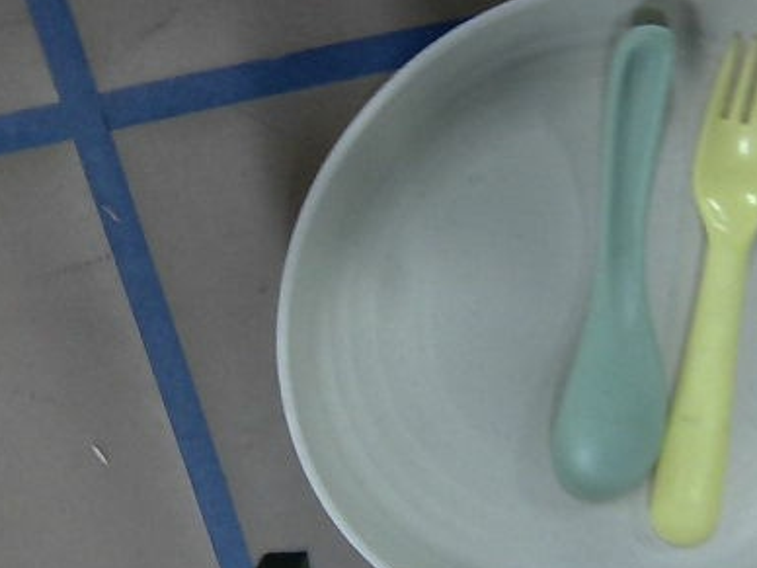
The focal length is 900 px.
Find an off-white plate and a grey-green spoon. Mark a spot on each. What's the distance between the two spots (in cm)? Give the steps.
Off-white plate: pixel (438, 270), depth ≈ 26.9 cm
Grey-green spoon: pixel (611, 412), depth ≈ 28.4 cm
Gap in the image plane ≈ 7.0 cm
Depth gap = 28.4 - 26.9 = 1.5 cm
Distance = sqrt(gap in the image plane^2 + depth gap^2) = sqrt(7.0^2 + 1.5^2) = 7.2 cm
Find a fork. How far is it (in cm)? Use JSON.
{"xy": [736, 174], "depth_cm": 26.0}
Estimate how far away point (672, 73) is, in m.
0.255
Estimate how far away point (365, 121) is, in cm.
24.6
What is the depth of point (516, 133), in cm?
26.1
